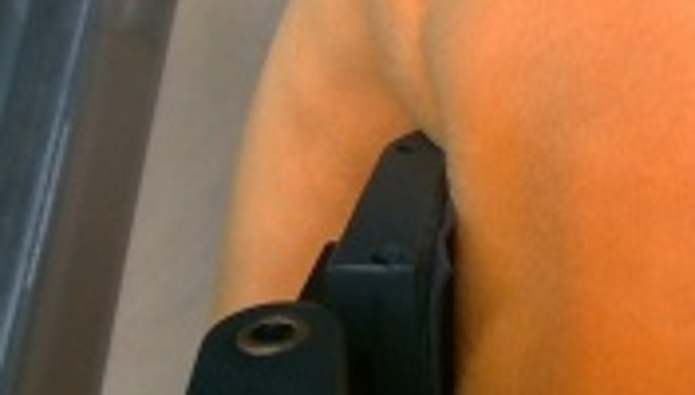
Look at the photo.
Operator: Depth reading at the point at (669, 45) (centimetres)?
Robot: 8.2 cm
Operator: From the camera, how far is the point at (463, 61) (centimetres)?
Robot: 8.8 cm
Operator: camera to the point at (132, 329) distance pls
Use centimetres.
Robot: 25.0 cm
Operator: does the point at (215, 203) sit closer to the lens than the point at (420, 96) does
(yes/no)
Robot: No
